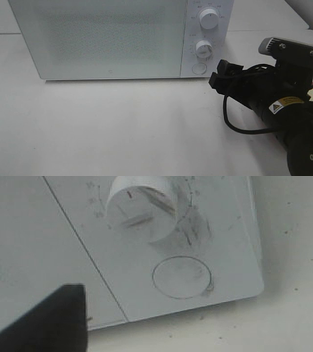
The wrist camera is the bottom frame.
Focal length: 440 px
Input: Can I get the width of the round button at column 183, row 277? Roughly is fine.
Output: 4 centimeters
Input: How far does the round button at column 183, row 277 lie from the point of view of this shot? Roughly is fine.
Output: 27 centimeters
